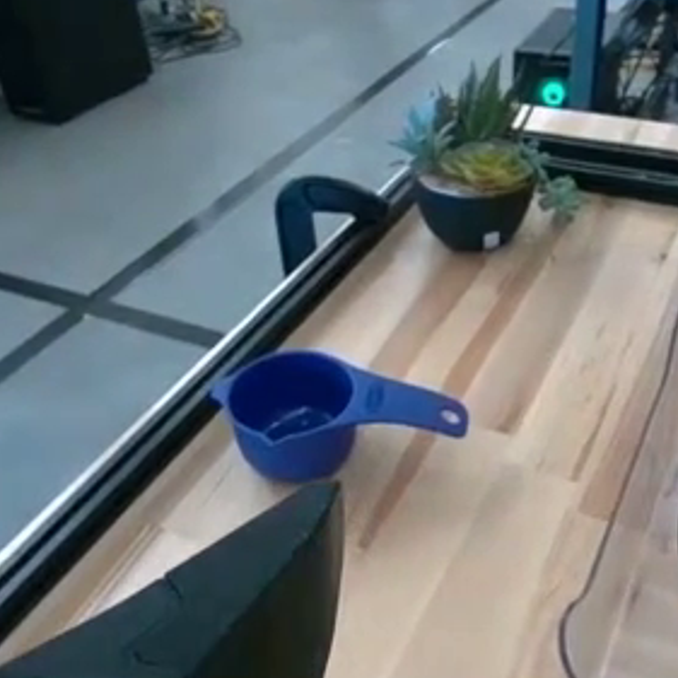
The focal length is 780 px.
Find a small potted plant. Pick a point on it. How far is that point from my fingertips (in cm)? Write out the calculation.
Where the fingertips would meet: at (524, 520), depth ≈ 11.0 cm
Small potted plant: at (481, 172), depth ≈ 60.5 cm
Ahead = object depth - fingertip depth = 60.5 - 11.0 = 49.5 cm
Right of the fingertips ≈ 1.3 cm
Down from the fingertips ≈ -18.2 cm
Total distance = √(ahead² + right² + down²) = √(49.5² + 1.3² + (-18.2)²) = 52.8 cm
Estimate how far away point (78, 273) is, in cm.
236.1
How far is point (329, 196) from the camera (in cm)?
65.7
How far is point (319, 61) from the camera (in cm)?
385.0
